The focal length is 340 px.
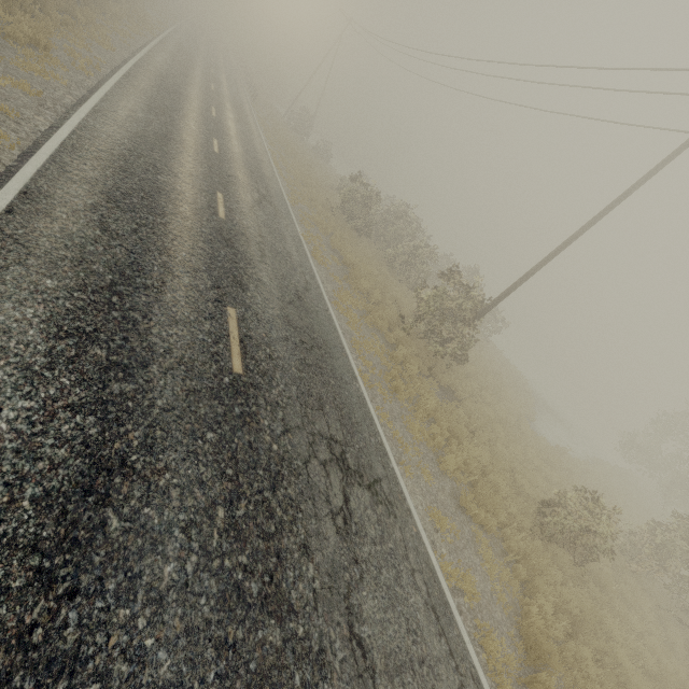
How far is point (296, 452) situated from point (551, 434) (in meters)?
22.7

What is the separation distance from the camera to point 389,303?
51.1ft

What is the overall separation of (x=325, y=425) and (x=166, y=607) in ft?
12.2

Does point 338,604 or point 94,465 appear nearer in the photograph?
point 94,465

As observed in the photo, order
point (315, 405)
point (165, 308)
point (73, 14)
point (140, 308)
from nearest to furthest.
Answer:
point (140, 308), point (165, 308), point (315, 405), point (73, 14)

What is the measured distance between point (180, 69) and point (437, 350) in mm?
21961

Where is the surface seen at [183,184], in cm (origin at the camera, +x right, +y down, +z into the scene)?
(-446, -443, 955)

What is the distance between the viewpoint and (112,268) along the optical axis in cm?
562

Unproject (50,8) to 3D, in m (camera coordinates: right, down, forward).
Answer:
(-10.48, -11.97, 12.26)

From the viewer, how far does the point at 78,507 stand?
3.22 m

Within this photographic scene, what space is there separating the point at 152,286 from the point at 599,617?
12486 millimetres

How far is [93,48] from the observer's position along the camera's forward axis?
43.0ft

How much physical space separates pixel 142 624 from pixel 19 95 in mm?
10799

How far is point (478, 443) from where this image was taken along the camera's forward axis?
11.9 m

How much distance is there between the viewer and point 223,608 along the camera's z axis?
11.2 ft

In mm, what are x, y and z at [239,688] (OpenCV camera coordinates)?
(-940, 3079, 3084)

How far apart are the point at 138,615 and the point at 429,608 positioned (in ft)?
13.7

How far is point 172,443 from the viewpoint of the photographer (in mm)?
4242

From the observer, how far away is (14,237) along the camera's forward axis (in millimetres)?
4855

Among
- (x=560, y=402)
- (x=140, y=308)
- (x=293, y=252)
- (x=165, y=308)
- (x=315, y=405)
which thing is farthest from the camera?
(x=560, y=402)

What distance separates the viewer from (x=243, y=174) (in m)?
14.1

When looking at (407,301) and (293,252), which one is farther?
(407,301)

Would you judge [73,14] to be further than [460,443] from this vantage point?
Yes
